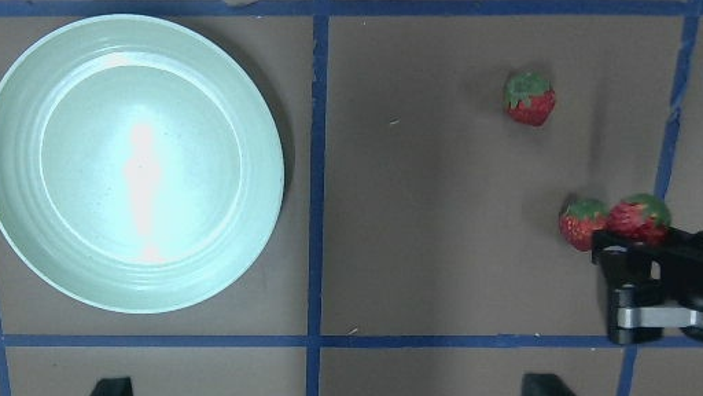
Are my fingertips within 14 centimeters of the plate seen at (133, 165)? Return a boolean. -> False
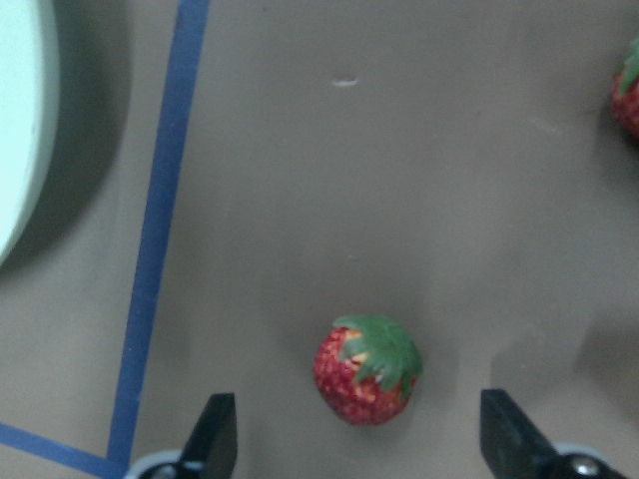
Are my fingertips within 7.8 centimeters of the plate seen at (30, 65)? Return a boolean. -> False
